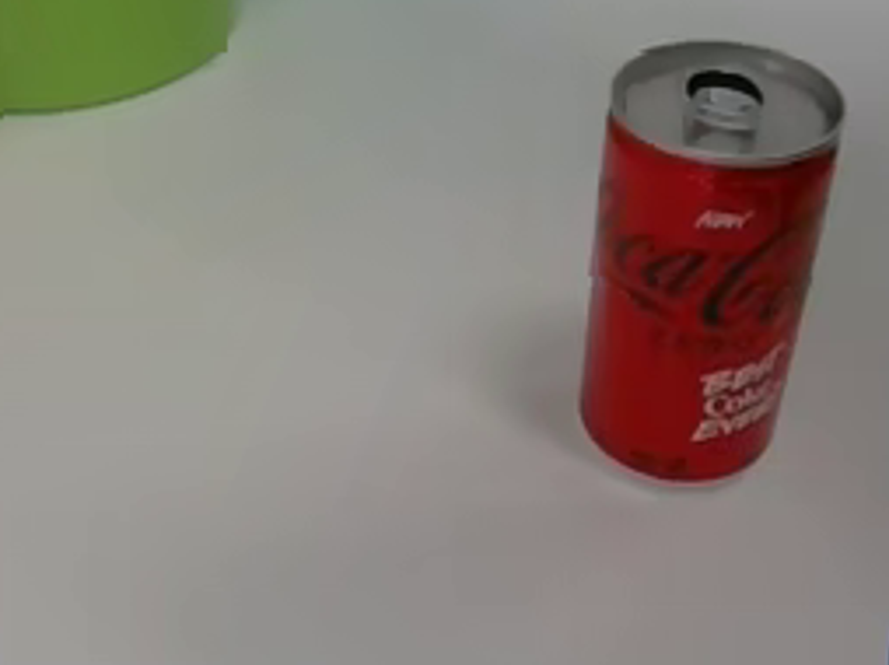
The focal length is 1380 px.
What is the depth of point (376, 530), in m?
0.345
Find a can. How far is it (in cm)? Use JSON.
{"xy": [712, 260], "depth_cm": 30.6}
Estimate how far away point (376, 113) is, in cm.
50.5
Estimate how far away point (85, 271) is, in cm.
43.6
